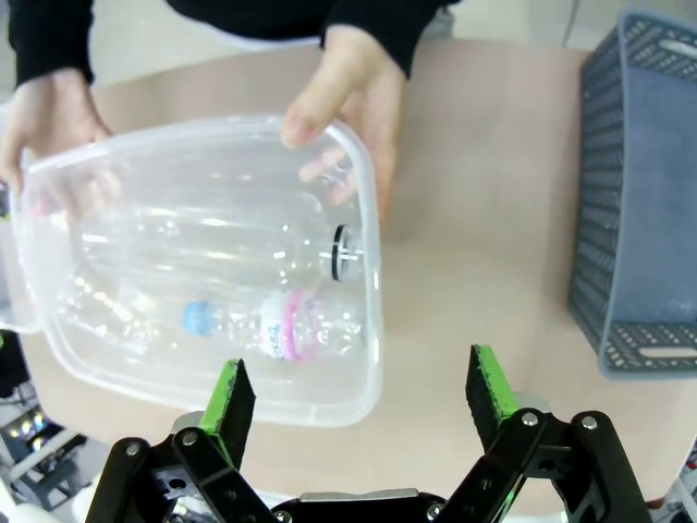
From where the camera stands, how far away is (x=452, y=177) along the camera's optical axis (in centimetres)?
37.9

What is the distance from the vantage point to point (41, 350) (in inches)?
22.93

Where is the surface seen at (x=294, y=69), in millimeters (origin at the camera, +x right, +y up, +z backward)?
(-58, 214, -385)

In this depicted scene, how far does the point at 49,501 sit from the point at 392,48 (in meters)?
3.257

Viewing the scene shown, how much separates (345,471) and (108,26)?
1.983 metres

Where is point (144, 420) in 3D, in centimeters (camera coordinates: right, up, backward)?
(-33.1, -24.4, -54.8)

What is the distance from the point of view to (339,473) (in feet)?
1.609

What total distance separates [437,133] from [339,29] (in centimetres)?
18.4

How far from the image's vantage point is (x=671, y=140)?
314 millimetres

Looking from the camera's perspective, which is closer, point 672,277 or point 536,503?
point 672,277

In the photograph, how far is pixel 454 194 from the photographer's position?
0.382 meters

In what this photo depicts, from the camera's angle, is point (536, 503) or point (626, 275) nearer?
point (626, 275)

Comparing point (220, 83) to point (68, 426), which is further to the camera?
point (68, 426)

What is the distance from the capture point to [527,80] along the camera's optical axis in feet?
1.115

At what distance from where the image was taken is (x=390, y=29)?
222 mm

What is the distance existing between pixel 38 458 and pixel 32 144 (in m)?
1.870

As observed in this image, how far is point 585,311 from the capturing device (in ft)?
1.073

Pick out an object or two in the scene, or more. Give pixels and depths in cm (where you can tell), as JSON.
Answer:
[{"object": "lattice basket", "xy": [644, 195], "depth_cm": 33.7}, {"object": "bottles", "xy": [218, 250]}]
